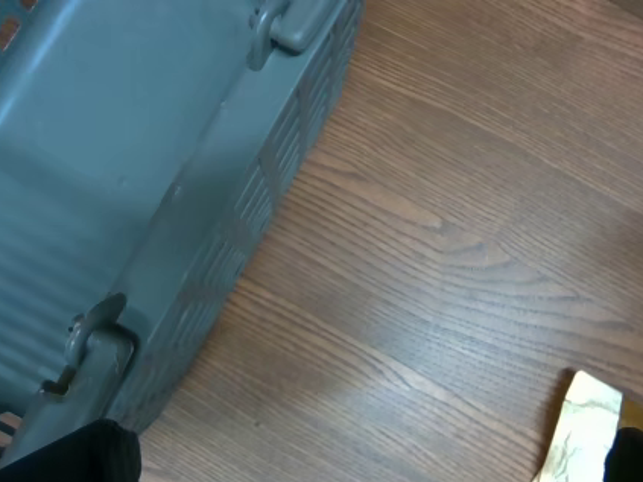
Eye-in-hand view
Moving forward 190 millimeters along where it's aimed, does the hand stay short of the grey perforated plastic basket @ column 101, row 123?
yes
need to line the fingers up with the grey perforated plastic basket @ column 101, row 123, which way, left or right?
left
